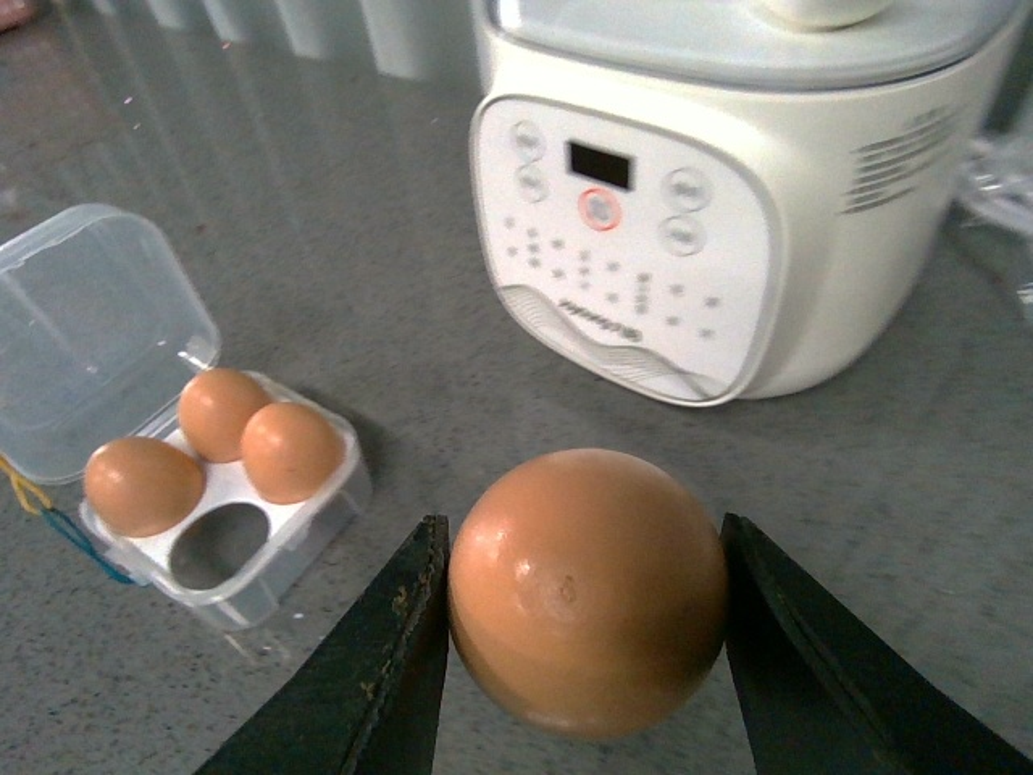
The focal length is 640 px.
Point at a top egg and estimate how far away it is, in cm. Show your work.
Pixel: (220, 399)
Edge pixels: (197, 450), (240, 371)
Size in pixels = √((240 - 197)² + (450 - 371)²) = 90 px
Physical size ≈ 4.1 cm
Distance from the camera = focal length · physical size / size in pixels = 640 · 4.1 / 90 = 29.2 cm
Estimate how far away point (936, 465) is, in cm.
28.5
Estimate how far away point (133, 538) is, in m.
0.27
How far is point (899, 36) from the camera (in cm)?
19.2
